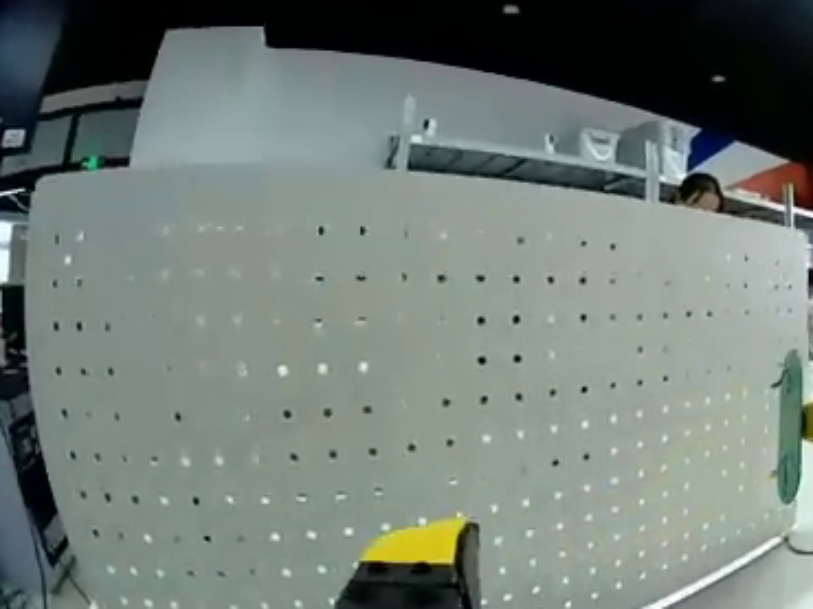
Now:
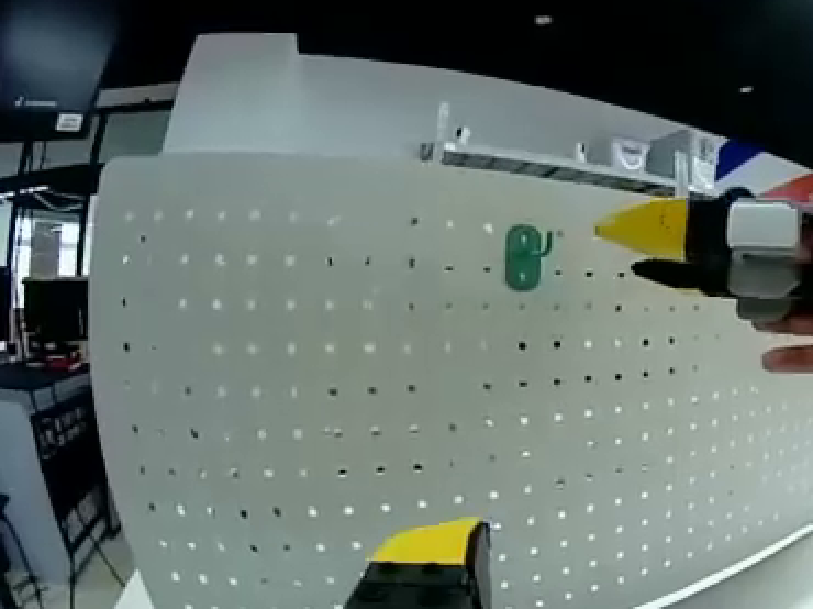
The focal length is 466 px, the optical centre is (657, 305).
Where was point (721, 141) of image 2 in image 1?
[694, 131]
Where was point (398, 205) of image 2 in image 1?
[355, 215]
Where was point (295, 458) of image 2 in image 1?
[253, 483]
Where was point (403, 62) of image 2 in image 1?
[372, 54]
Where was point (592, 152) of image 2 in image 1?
[560, 143]
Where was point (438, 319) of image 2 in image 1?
[392, 336]
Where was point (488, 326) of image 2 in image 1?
[447, 341]
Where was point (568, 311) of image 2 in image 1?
[529, 322]
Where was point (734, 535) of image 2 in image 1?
[710, 542]
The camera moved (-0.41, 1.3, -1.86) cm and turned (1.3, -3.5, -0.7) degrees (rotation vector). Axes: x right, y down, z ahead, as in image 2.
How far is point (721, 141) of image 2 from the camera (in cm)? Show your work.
In image 1: (694, 131)
Lens distortion: too large to triangulate
Estimated depth ≈ 401.2 cm
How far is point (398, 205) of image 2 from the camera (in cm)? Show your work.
In image 1: (355, 215)
Lens distortion: too large to triangulate
Estimated depth ≈ 25.0 cm
